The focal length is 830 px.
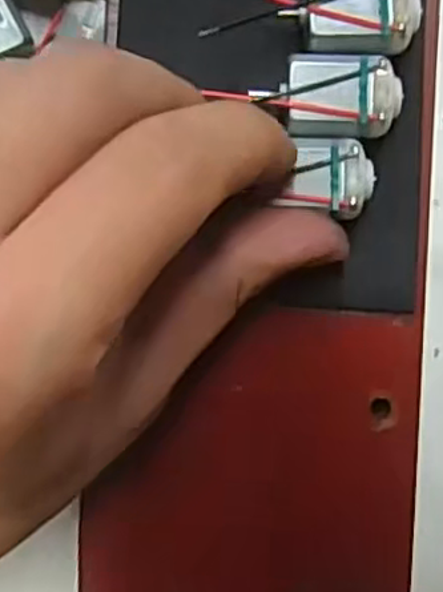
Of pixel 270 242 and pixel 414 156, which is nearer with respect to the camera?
pixel 270 242

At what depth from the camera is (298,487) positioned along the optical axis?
213 mm

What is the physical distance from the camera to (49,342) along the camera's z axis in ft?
0.432

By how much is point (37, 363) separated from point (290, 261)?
7.2 centimetres

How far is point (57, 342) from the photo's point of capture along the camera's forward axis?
0.435 ft

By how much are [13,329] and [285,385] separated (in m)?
0.096

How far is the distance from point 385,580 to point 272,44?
13.9 centimetres

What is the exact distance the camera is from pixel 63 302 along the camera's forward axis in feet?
0.436

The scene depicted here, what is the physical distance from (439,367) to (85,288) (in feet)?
0.443

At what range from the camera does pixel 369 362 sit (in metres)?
0.210

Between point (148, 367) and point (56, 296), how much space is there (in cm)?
4.7

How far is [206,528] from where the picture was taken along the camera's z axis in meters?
0.214

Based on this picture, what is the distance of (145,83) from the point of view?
15.4cm

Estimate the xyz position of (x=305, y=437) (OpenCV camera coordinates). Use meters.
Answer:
(0.021, 0.035, 0.212)

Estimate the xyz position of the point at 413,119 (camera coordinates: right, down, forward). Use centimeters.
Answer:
(4.8, -4.4, 20.4)

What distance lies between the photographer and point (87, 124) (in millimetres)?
144

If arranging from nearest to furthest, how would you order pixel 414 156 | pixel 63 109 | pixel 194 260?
pixel 63 109, pixel 194 260, pixel 414 156

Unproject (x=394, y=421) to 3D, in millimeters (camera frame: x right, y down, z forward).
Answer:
(44, 32, 212)

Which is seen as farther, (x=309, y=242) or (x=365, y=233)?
(x=365, y=233)

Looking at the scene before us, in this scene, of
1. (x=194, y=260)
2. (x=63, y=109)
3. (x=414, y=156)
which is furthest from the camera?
(x=414, y=156)

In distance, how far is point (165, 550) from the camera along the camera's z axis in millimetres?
215

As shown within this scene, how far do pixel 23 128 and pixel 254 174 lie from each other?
43 millimetres

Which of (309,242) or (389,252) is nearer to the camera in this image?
(309,242)
